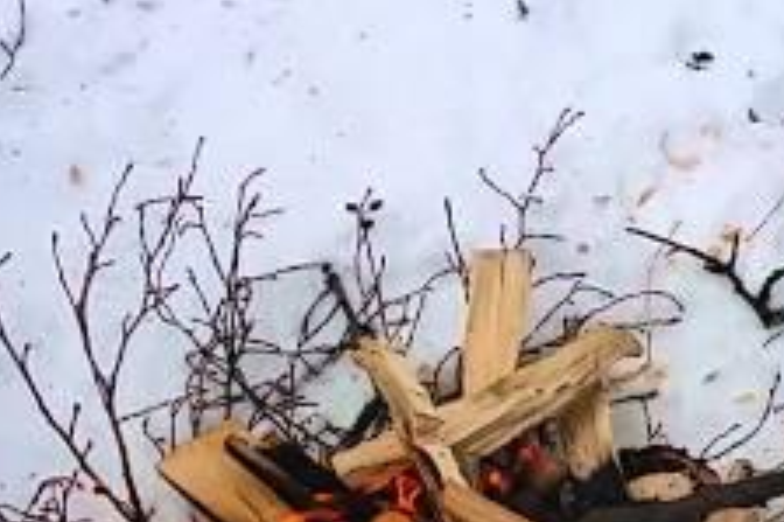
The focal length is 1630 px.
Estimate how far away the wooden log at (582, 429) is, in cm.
293.0
